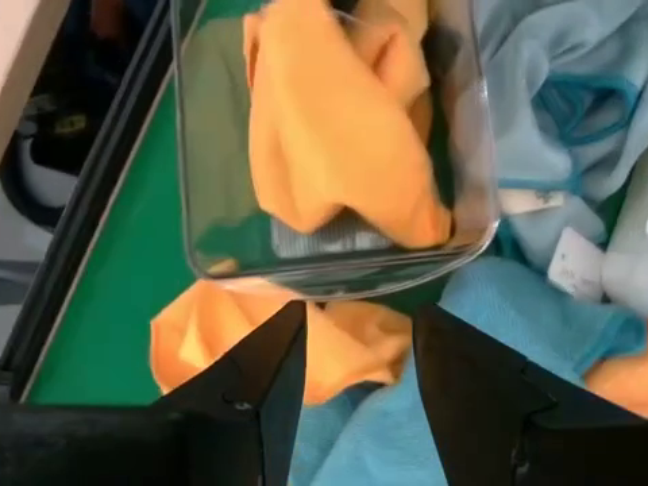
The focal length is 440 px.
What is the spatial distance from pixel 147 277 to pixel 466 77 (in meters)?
0.267

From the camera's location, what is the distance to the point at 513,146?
0.237 m

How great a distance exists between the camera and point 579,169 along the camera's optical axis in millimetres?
245

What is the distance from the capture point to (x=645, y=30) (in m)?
0.221

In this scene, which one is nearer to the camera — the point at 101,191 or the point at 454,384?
the point at 454,384

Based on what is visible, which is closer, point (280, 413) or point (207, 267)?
point (280, 413)

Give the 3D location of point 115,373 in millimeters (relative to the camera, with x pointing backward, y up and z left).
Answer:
(-340, -104, 167)

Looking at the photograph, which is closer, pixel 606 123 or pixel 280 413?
pixel 280 413

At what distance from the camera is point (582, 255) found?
10.23 inches

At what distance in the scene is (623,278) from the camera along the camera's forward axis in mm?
238

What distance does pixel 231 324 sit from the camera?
236 millimetres

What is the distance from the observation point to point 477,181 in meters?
0.216

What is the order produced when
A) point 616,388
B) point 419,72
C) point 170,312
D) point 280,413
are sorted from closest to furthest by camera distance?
1. point 280,413
2. point 419,72
3. point 616,388
4. point 170,312

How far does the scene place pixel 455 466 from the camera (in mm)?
81

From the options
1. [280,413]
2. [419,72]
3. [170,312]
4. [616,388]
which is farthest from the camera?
[170,312]

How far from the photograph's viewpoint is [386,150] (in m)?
0.208

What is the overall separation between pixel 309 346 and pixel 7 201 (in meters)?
1.329

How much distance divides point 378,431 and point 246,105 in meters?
0.242

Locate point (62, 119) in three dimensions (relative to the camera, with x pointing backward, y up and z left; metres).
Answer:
(-0.844, 0.246, 0.519)

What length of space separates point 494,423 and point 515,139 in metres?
0.203

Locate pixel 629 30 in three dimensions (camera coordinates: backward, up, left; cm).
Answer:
(-22.6, 10.8, -15.5)

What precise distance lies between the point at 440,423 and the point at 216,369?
1.83 inches

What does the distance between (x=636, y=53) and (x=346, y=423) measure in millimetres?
244
